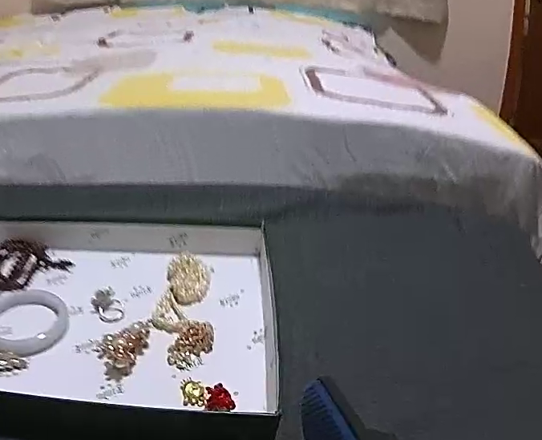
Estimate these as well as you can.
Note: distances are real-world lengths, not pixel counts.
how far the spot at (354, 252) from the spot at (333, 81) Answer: approximately 39.6 cm
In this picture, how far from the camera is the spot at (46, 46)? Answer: approximately 106.4 cm
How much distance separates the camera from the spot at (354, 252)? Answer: approximately 48.6 cm
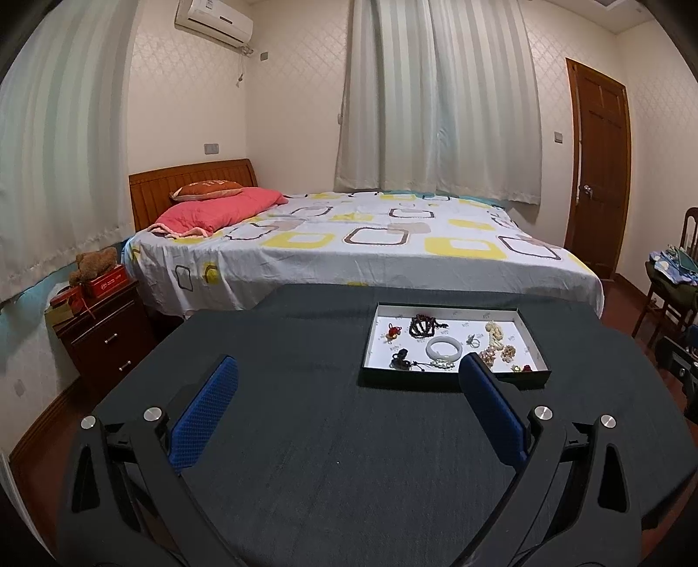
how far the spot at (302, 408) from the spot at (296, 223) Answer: approximately 97.0 cm
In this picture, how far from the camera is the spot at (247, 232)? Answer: approximately 109.0 cm
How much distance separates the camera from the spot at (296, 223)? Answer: approximately 120.5 cm
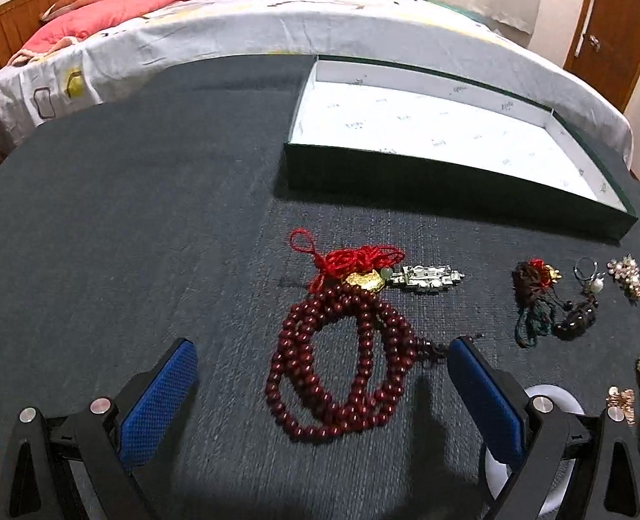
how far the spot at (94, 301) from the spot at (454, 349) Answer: approximately 18.3 cm
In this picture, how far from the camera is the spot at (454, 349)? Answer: approximately 10.6 cm
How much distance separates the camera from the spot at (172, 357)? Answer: approximately 9.5 cm
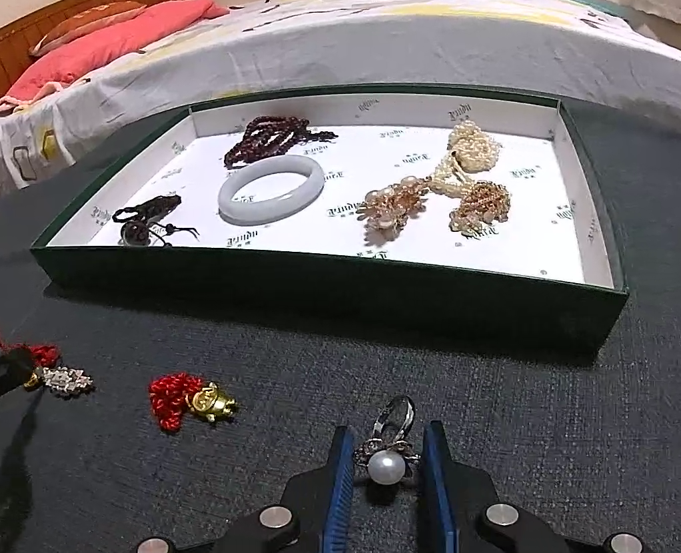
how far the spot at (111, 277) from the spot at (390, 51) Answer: approximately 41.0 cm
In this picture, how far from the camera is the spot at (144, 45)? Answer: approximately 110.2 cm
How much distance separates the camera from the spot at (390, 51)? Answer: approximately 44.7 cm
